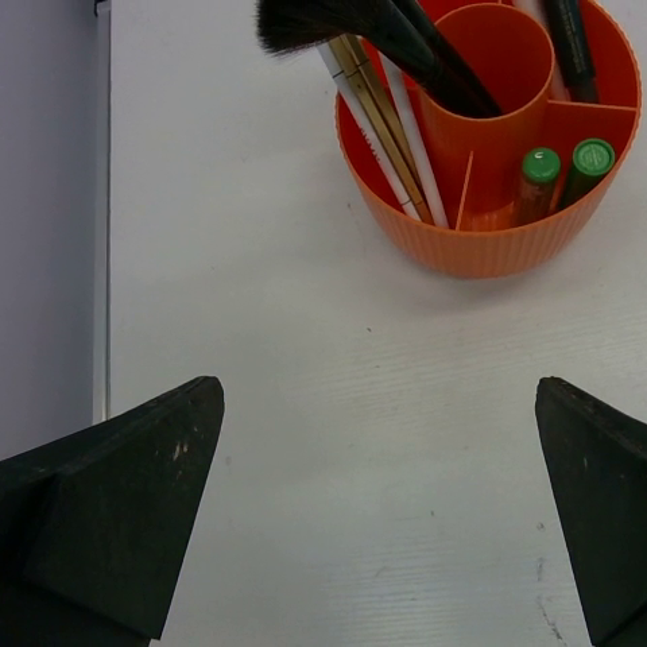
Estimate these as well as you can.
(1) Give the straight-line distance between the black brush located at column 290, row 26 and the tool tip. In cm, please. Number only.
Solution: 13
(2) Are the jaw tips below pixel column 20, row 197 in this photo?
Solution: yes
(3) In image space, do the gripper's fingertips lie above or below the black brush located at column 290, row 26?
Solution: below
